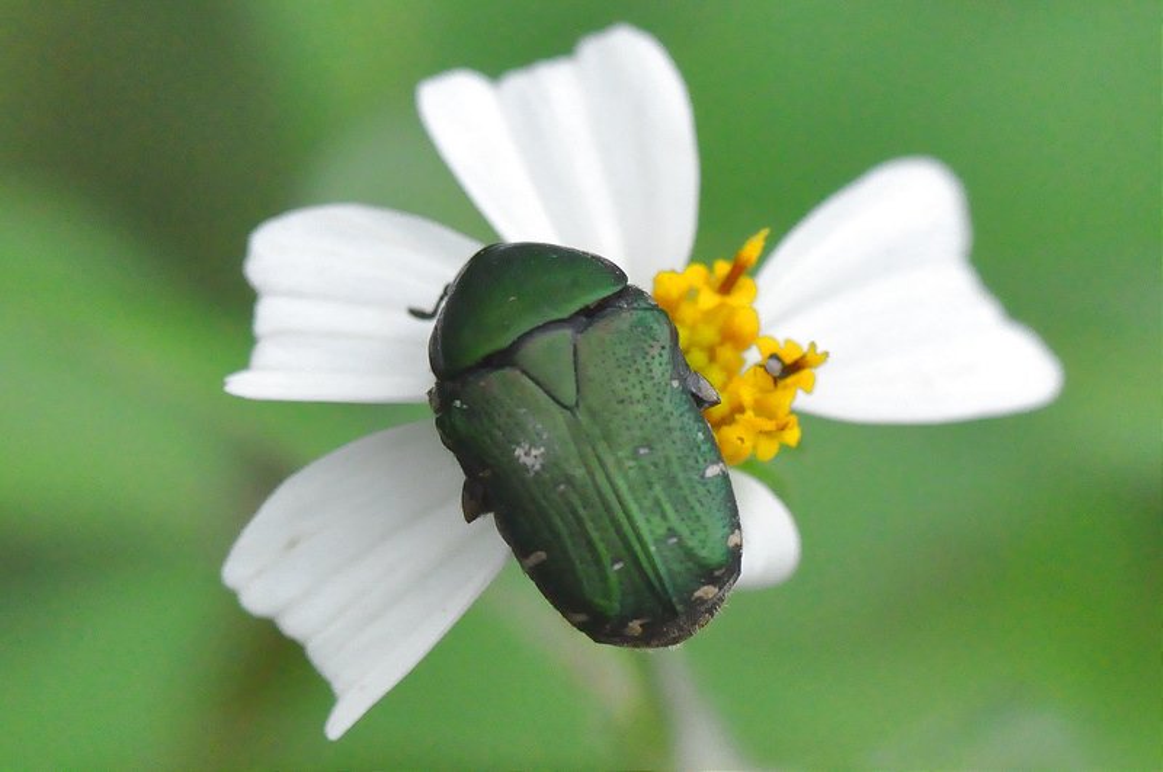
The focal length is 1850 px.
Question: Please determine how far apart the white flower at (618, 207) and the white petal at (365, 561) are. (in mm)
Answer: 15 mm

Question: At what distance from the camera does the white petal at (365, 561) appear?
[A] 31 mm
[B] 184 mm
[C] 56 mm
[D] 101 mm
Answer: C

